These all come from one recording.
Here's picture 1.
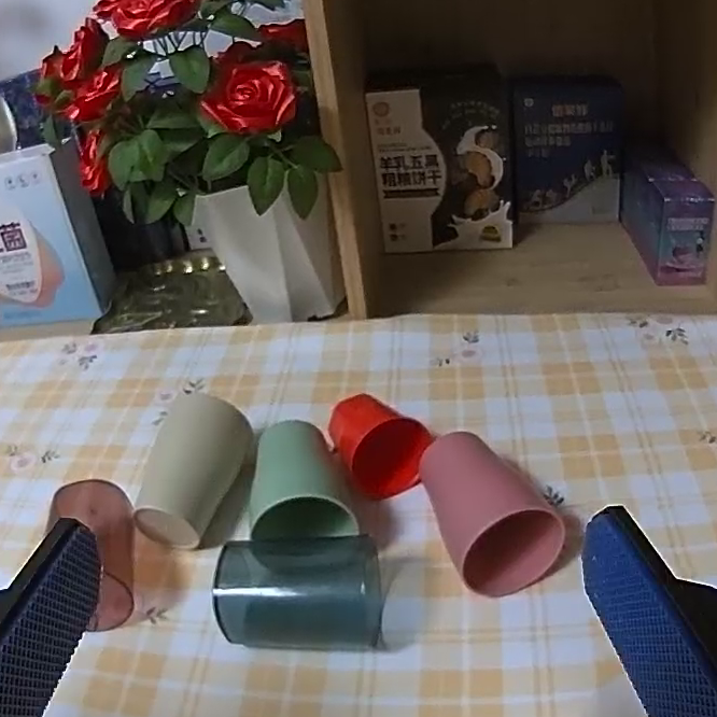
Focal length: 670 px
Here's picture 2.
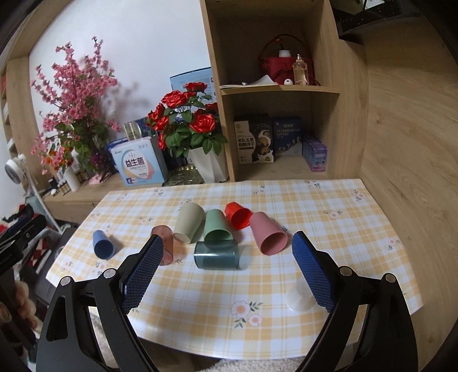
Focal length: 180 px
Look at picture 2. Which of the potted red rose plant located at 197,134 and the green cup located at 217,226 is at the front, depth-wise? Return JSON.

{"value": "green cup"}

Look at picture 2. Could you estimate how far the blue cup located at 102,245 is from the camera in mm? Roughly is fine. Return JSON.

{"value_mm": 456}

